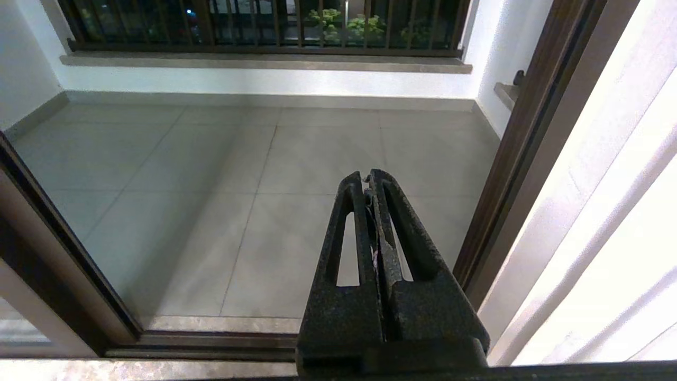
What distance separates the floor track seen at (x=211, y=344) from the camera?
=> 1.01 m
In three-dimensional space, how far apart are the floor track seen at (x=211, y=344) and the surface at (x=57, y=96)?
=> 1.94 m
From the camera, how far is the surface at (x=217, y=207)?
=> 1.37 m
